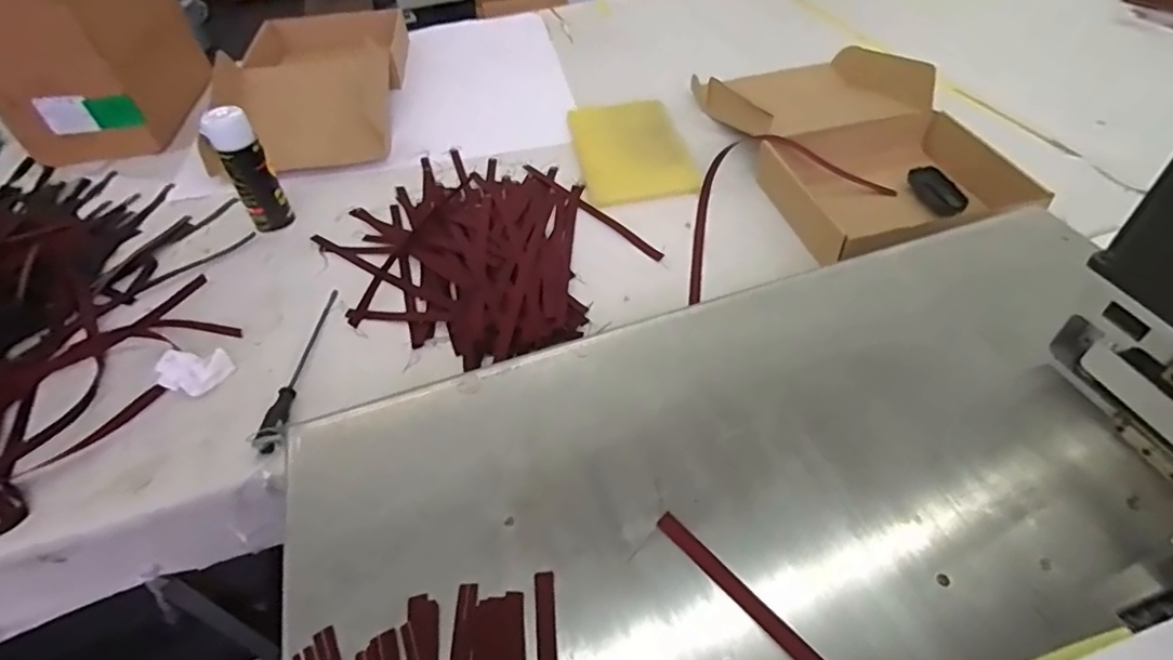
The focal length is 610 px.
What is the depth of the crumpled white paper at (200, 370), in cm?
80.2
